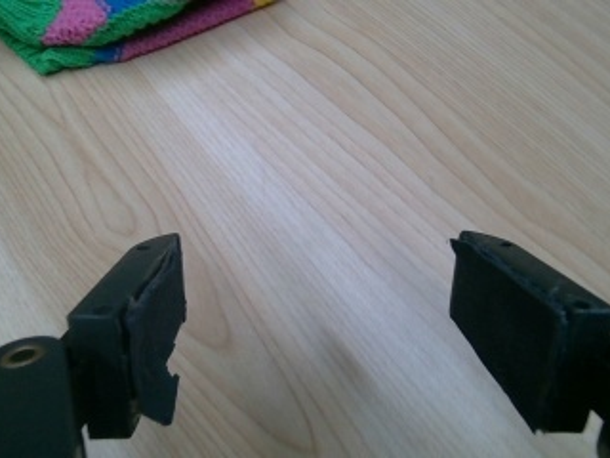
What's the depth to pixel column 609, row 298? Somewhere near 0.166 meters.
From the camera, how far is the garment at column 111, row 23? The garment at column 111, row 23 sits about 0.161 meters away.
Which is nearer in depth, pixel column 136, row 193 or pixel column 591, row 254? Pixel column 136, row 193 is in front.
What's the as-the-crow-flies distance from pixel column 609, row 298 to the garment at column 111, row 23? approx 0.224 meters
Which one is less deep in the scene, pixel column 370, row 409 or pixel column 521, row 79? Pixel column 370, row 409 is closer to the camera.
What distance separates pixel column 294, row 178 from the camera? Roughly 0.162 meters.
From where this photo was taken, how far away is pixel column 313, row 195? The camera is 0.161 meters from pixel column 313, row 195.
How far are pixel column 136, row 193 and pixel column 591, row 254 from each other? Best guess: 0.181 meters.
